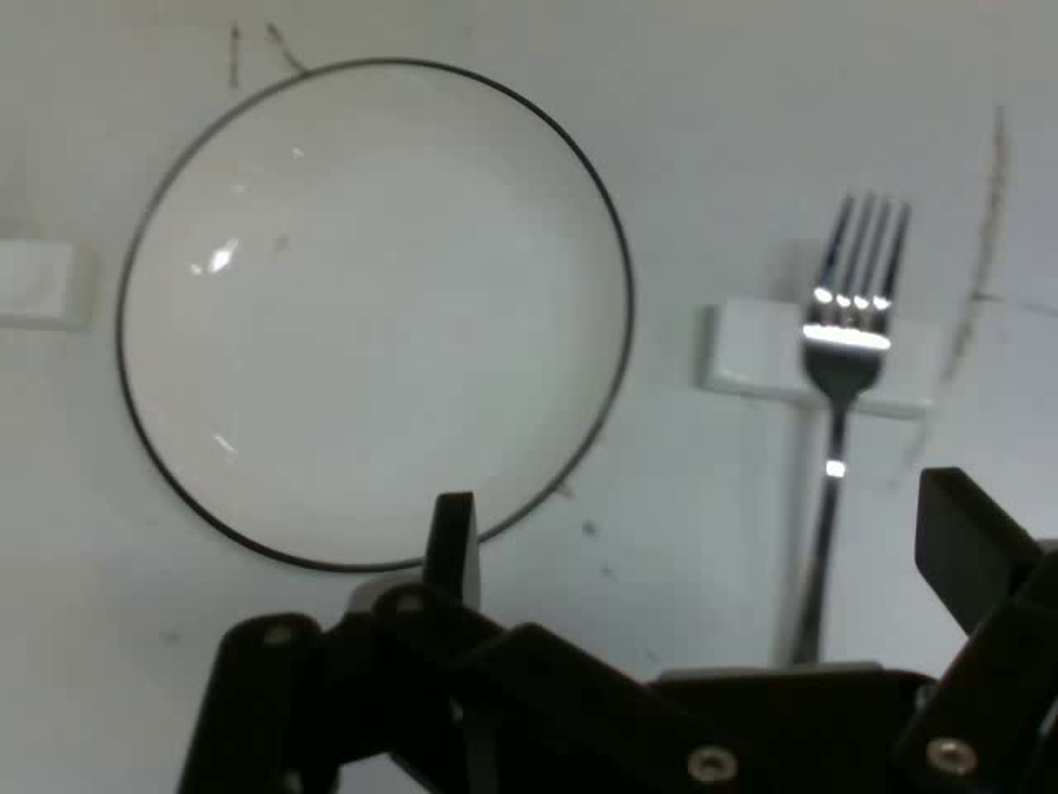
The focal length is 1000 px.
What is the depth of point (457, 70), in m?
0.364
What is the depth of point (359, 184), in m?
0.383
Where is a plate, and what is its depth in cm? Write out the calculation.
Position in the image: (376, 305)
Opposite edges: (128, 400), (619, 226)
Apparent size = √((619 - 128)² + (400 - 226)²) = 521 px
Physical size ≈ 18.3 cm
Depth = focal length · physical size / apparent size = 1000 · 18.3 / 521 = 35.1 cm
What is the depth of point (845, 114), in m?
0.378
